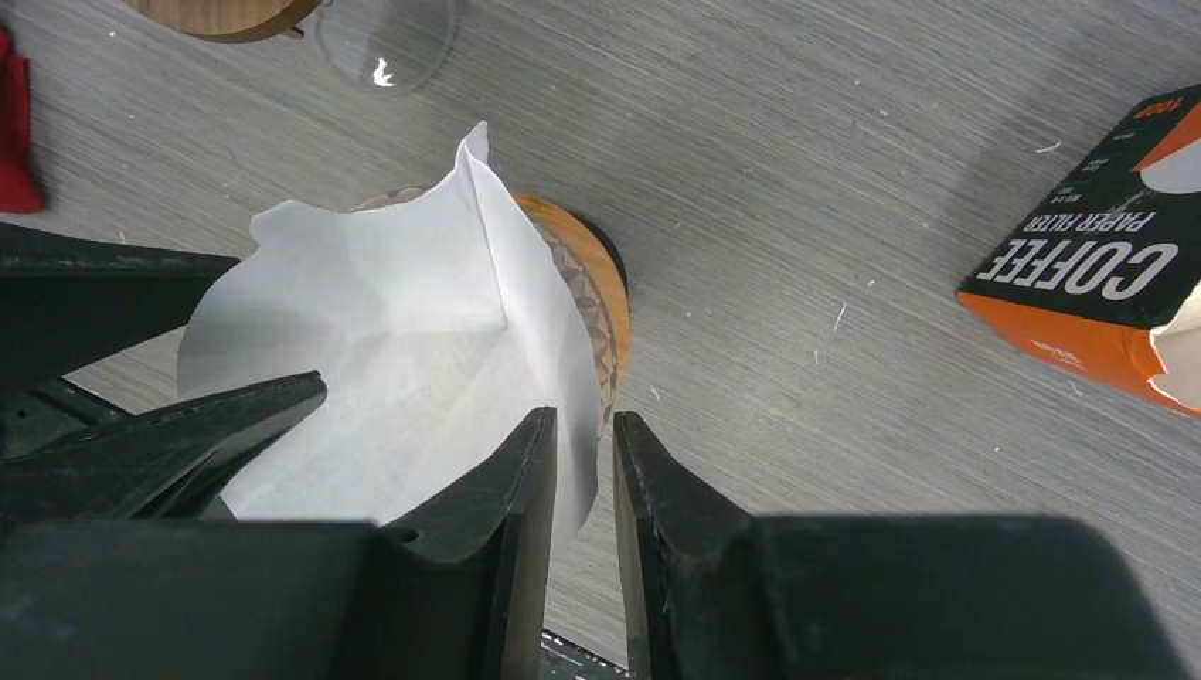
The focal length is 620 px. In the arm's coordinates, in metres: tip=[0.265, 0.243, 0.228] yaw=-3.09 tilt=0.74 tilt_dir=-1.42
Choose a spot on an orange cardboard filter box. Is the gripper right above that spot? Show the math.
Orange cardboard filter box: at (1082, 289)
Where the gripper would land: (580, 421)
Gap right in the image ≈ 0.197 m
Gap up in the image ≈ 0.027 m
Image right, in the arm's axes = (cos(yaw), sin(yaw)) = (cos(-3.09), sin(-3.09)) = (-0.999, -0.052)
Image up, in the arm's axes = (-sin(yaw), cos(yaw)) = (0.052, -0.999)
Move = gap right × image right + gap up × image up = 0.197 × (-0.999, -0.052) + 0.027 × (0.052, -0.999) = (-0.195, -0.037) m
New position = tip + move = (0.265, 0.243) + (-0.195, -0.037) = (0.070, 0.206) m
Distance to move = √((-0.195)² + (-0.037)²) = 0.198 m
Lined up (within 0.02 m)? 0.198 ≥ 0.02, so no
